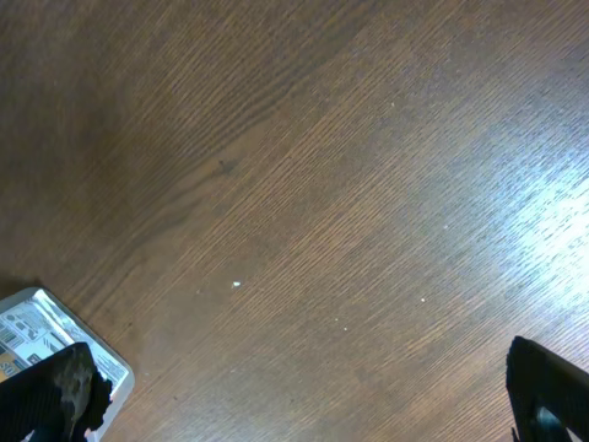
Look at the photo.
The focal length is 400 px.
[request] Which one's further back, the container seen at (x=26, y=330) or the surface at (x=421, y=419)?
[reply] the surface at (x=421, y=419)
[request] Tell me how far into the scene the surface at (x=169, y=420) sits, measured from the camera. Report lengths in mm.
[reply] approximately 324 millimeters
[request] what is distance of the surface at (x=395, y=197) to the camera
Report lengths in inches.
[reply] approximately 10.6 inches
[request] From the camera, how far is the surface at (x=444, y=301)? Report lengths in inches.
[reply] approximately 11.3 inches
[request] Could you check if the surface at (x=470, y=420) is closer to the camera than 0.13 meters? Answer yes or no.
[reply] no
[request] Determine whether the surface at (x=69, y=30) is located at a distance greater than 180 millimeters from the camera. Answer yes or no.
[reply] yes
